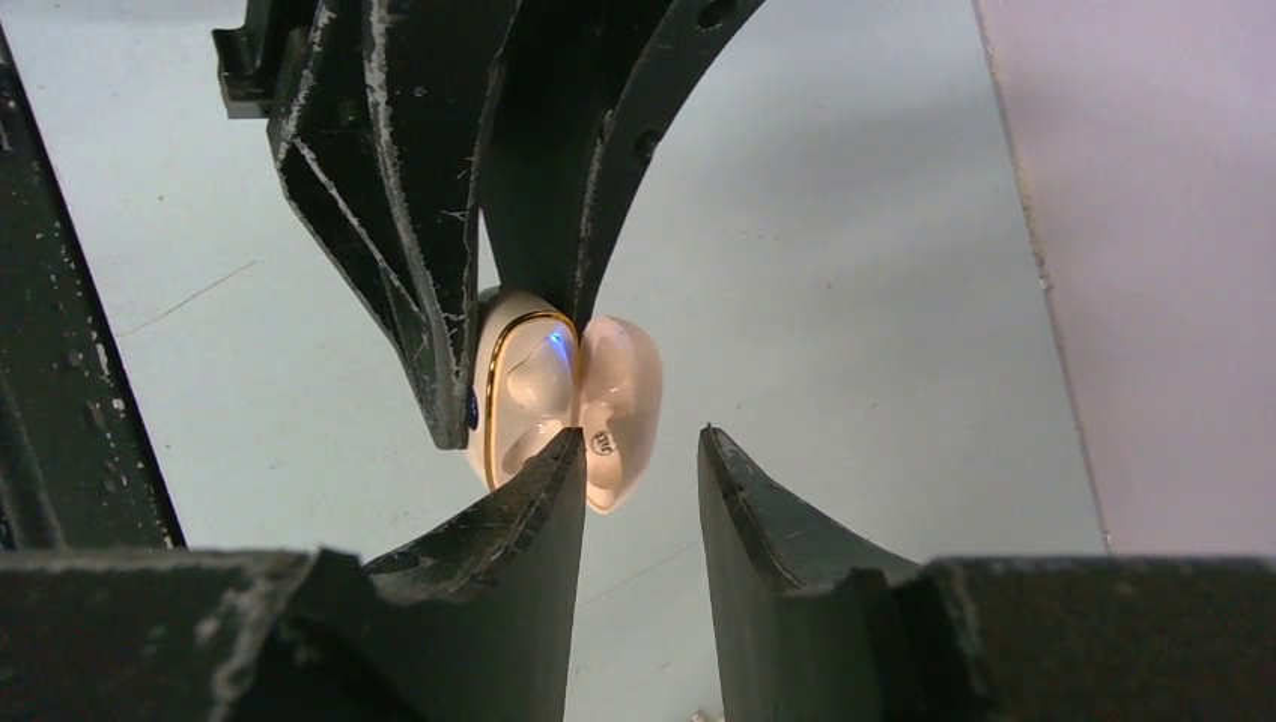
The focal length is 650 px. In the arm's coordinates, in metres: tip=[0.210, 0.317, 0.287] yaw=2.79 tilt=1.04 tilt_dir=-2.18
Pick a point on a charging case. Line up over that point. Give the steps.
Charging case: at (560, 379)
Where the gripper would land: (631, 437)
Error right in the image ~ -0.019 m
Error up in the image ~ 0.013 m
Image right, in the arm's axes = (cos(yaw), sin(yaw)) = (cos(2.79), sin(2.79)) = (-0.939, 0.344)
Image up, in the arm's axes = (-sin(yaw), cos(yaw)) = (-0.344, -0.939)
Move = error right * image right + error up * image up = -0.019 * (-0.939, 0.344) + 0.013 * (-0.344, -0.939) = (0.013, -0.019) m
Goal = tip + move = (0.210, 0.317) + (0.013, -0.019) = (0.223, 0.298) m
Length of the move = sqrt(0.013**2 + (-0.019)**2) = 0.023 m
Already lined up (within 0.02 m)? 0.023 >= 0.02, so no
